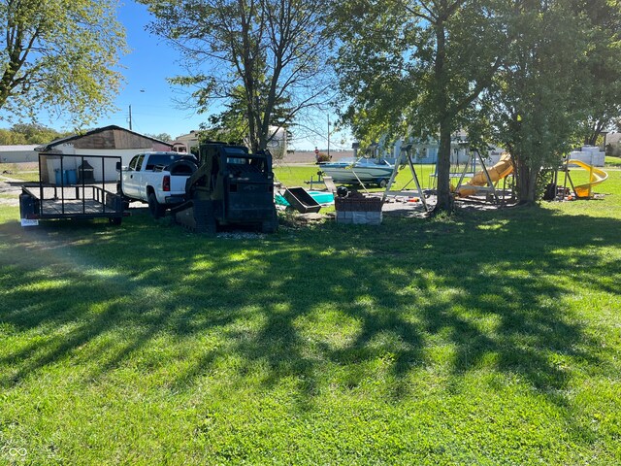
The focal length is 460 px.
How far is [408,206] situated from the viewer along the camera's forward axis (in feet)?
56.8

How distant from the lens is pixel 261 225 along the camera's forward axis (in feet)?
34.5

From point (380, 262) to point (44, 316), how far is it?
4772mm

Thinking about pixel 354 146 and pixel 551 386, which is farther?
pixel 354 146

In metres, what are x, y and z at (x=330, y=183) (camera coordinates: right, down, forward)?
(0.86, -2.15, 19.78)

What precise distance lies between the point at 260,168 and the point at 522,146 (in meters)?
6.48

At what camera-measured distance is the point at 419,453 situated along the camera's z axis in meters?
2.61

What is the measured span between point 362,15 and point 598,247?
29.2ft

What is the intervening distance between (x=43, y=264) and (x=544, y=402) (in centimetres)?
678

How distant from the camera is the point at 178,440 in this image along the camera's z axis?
2.68 metres

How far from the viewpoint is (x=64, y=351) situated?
12.3 feet

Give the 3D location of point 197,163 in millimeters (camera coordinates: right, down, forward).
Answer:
(-3273, -2009, 13281)

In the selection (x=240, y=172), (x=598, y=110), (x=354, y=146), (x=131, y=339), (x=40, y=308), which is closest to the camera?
(x=131, y=339)

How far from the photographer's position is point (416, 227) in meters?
11.9

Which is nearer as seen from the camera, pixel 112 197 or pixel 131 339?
pixel 131 339

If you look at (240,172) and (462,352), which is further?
(240,172)

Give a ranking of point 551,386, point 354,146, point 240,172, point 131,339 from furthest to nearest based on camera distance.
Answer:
point 354,146 > point 240,172 > point 131,339 > point 551,386

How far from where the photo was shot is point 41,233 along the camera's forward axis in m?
9.80

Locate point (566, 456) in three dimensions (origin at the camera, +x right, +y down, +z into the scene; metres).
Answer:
(1.44, 1.26, 2.59)

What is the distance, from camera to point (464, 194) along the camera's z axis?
66.5ft

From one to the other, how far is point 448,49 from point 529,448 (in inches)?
473

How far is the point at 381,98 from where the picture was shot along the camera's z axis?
13016mm

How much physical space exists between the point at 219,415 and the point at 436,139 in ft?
39.8
